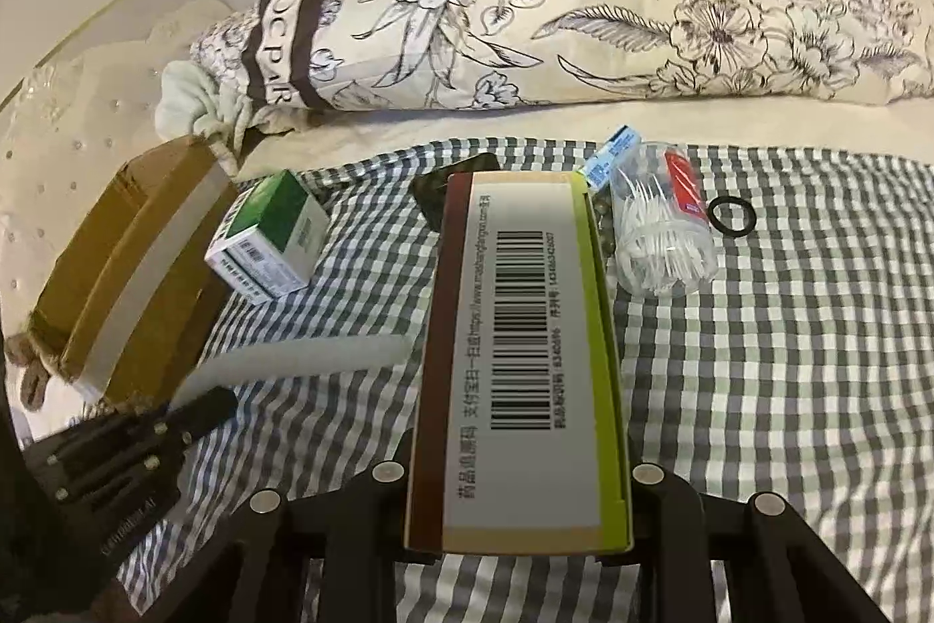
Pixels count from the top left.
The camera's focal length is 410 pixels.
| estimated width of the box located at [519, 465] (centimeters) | 4 |
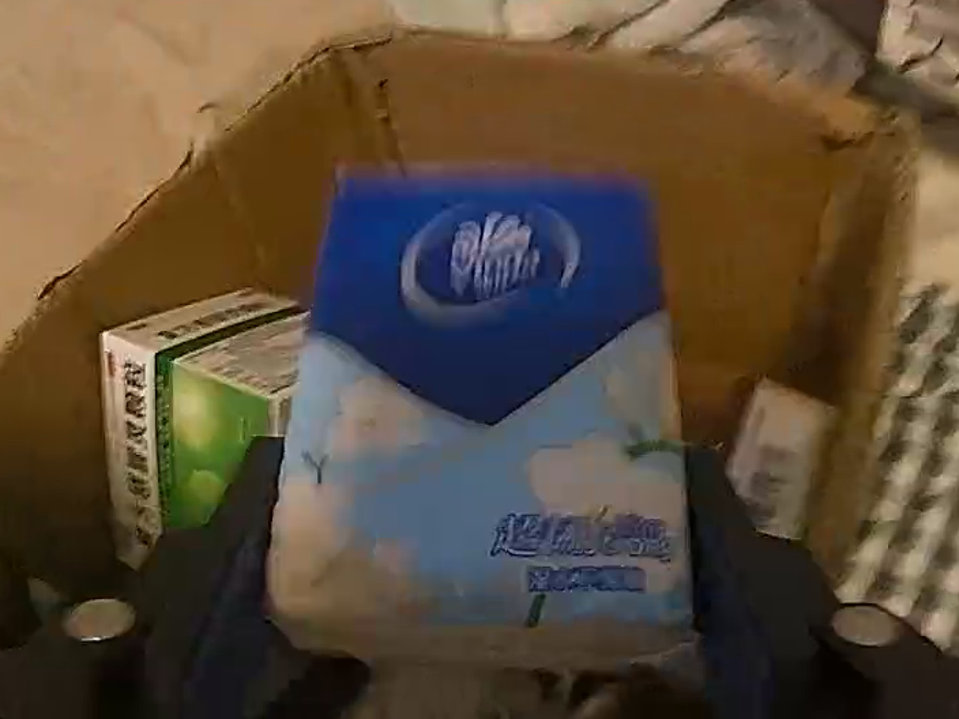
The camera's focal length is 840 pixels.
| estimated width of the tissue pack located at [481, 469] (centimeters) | 5 |
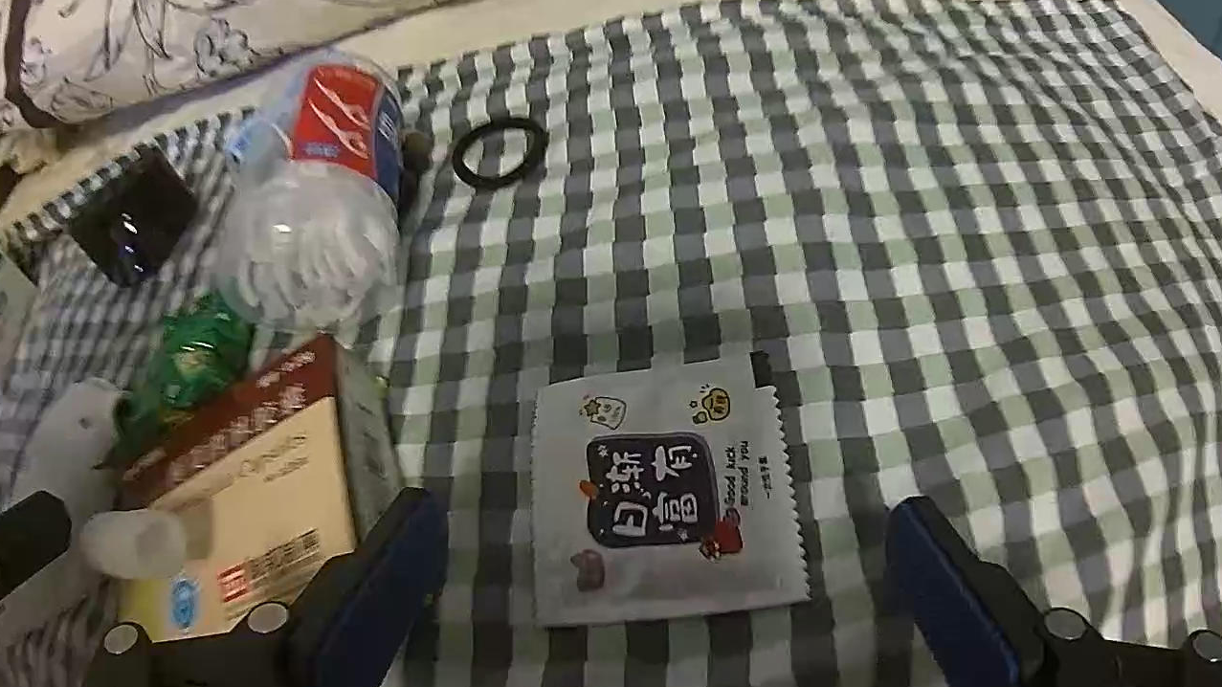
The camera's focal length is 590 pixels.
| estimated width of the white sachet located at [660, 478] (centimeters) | 6 |
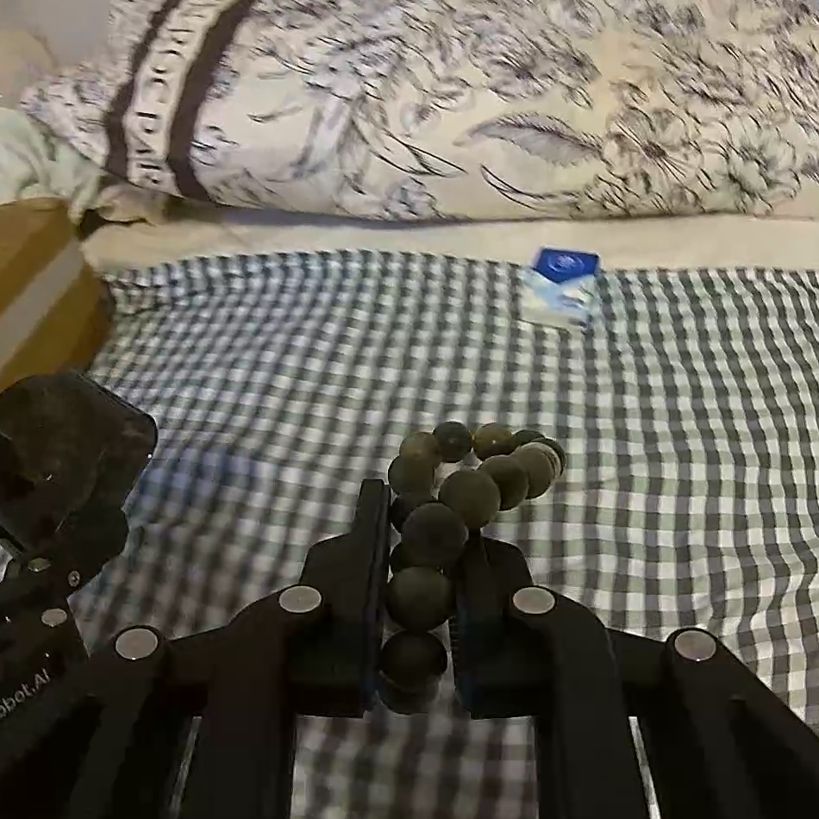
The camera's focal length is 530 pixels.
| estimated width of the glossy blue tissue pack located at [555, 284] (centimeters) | 6 |
